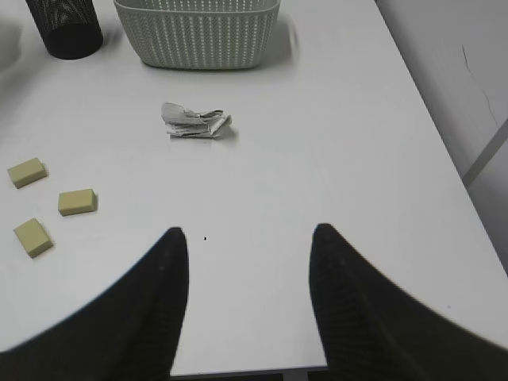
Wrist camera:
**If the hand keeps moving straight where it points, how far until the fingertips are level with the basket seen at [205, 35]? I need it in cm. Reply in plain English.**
Roughly 39.1 centimetres ahead of the tips.

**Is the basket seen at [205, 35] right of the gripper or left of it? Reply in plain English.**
Going by the photo, left.

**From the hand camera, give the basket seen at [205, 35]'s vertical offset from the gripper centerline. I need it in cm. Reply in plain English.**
3.3 centimetres up relative to the gripper axis.

